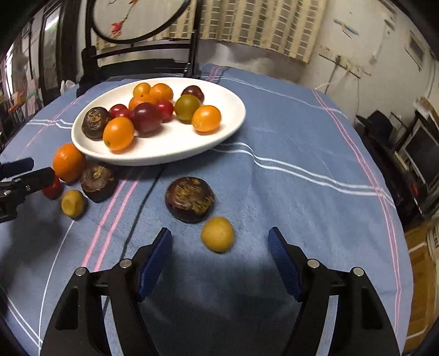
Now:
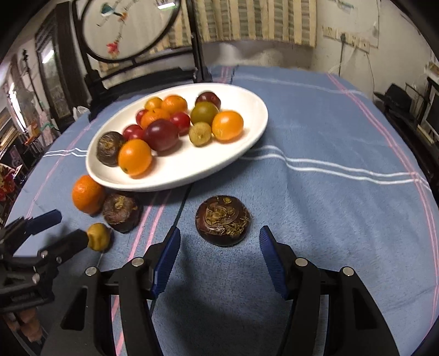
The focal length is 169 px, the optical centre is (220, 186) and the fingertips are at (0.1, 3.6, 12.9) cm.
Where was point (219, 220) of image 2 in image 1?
[187, 196]
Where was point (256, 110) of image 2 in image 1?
[235, 110]
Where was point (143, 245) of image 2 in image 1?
[114, 214]
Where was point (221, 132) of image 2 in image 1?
[200, 123]
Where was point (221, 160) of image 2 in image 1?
[195, 148]
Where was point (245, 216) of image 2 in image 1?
[211, 197]
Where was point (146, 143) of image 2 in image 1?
[131, 122]
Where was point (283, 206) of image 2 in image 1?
[245, 195]
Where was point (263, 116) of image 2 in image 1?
[240, 116]
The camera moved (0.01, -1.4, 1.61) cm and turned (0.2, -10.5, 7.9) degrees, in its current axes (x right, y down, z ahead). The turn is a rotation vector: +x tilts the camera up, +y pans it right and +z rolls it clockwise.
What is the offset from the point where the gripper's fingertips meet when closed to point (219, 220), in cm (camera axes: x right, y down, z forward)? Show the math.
Match in image 1: (187, 196)
Lens distortion: small
Corrected for the turn = (187, 196) rotated by (-0.2, 10.5, -7.9) degrees = (220, 199)
Shift in y = 199 - 220 = -21 px
Pixels from centre = 199 - 186 = 13 px
Depth = (focal length × move down - pixels from centre × move ahead) / shift = (169 × (-1.4) - 13 × 1.61) / (-21) = (-236.6 - 20.93) / (-21) = -257.53 / (-21) = 12.3 cm
Right of the camera = (x - centre x) × depth / focal length = (219 - 220) × 12.3 / 169 = -0.1 cm
Down from the camera = (y - centre y) × depth / focal length = (220 - 186) × 12.3 / 169 = 2.5 cm
Offset = (right, down, depth) - fingertips = (-0.1, 2.5, 12.3) - (0.1, 3.6, 12.9) = (-0.2, -1.1, -0.6) cm
Between the fingers? maybe
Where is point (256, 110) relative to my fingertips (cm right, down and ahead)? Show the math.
Match in image 1: (235, 110)
Lens distortion: small
Corrected for the turn = (235, 110) rotated by (-0.2, 10.5, -7.9) degrees = (256, 105)
Shift in y = 105 - 110 = -5 px, too small to triangulate
Estimated depth ≈ 20.3 cm
Right of the camera ≈ 4.8 cm
Down from the camera ≈ -10.1 cm
Offset = (right, down, depth) - fingertips = (4.8, -10.1, 20.3) - (0.1, 3.6, 12.9) = (4.7, -13.7, 7.4) cm
Between the fingers? no
